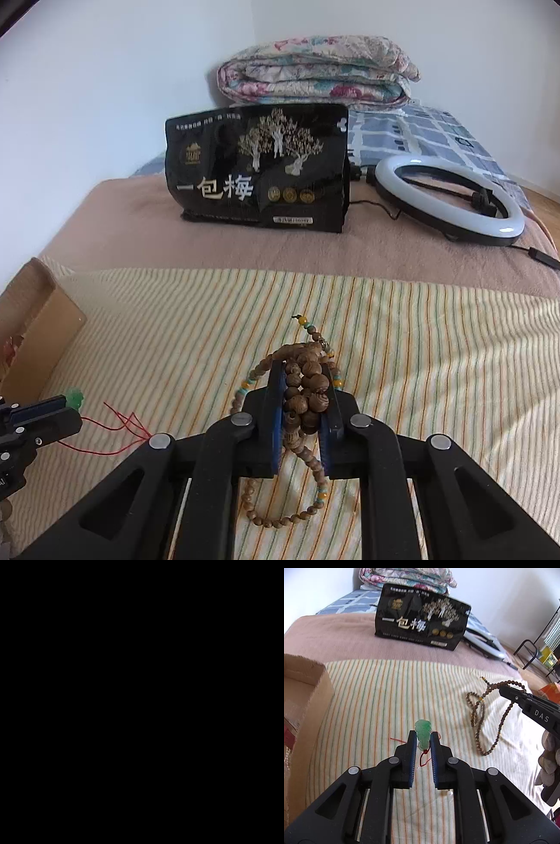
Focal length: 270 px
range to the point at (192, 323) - 9 inches
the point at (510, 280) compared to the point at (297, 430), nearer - the point at (297, 430)
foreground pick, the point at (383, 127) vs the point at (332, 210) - the point at (332, 210)
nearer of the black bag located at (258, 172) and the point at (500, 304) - the point at (500, 304)
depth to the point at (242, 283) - 10 inches
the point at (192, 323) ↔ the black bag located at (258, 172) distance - 7 inches
